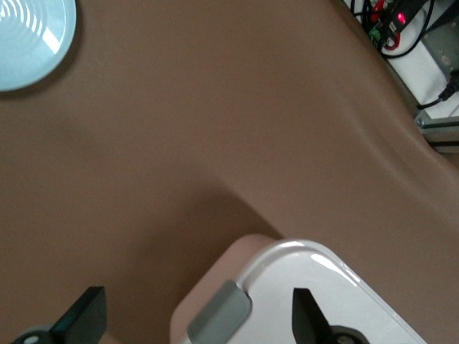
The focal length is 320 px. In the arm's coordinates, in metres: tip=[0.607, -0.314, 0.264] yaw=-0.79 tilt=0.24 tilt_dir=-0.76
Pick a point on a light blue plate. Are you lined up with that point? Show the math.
Light blue plate: at (14, 30)
Going straight down, the gripper lands at: (163, 217)
Offset right in the image ≈ -0.164 m
Offset up in the image ≈ 0.228 m
Image right, in the arm's axes = (cos(yaw), sin(yaw)) = (cos(-0.79), sin(-0.79)) = (0.704, -0.710)
Image up, in the arm's axes = (-sin(yaw), cos(yaw)) = (0.710, 0.704)
Move = offset right * image right + offset up * image up = -0.164 * (0.704, -0.710) + 0.228 * (0.710, 0.704) = (0.046, 0.277) m
Target = tip + move = (0.607, -0.314) + (0.046, 0.277) = (0.653, -0.037) m
Length of the move = sqrt(0.046^2 + 0.277^2) = 0.281 m
Lined up (within 0.02 m)? 0.281 >= 0.02, so no
